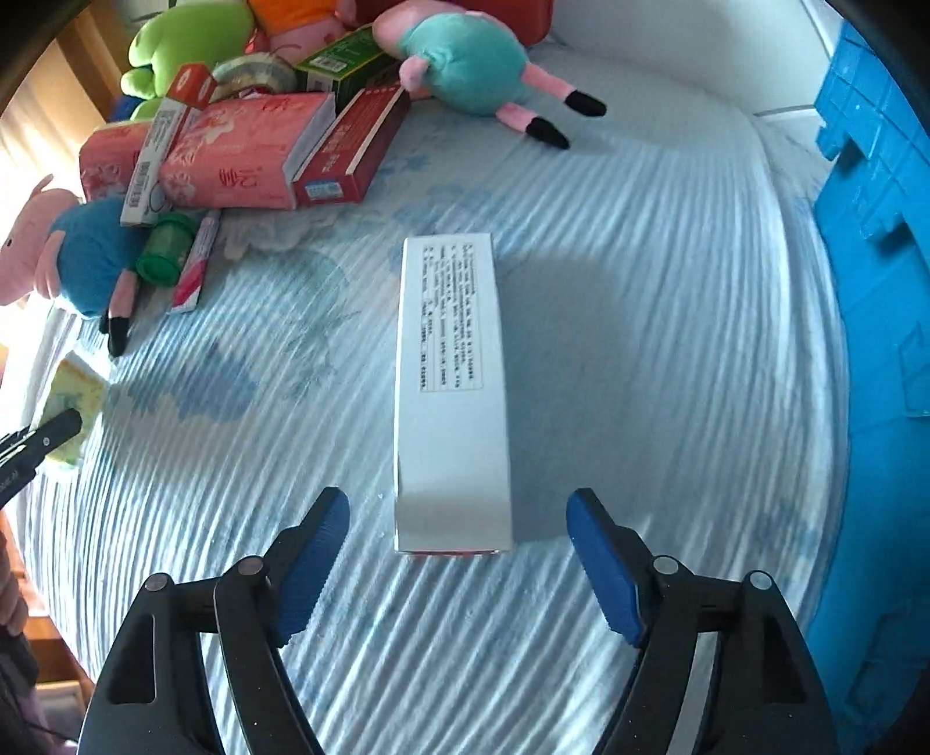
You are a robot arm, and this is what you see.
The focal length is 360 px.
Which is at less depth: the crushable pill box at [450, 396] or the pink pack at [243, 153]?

crushable pill box

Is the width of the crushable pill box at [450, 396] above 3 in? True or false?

False

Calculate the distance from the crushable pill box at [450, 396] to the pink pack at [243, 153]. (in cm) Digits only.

20.8

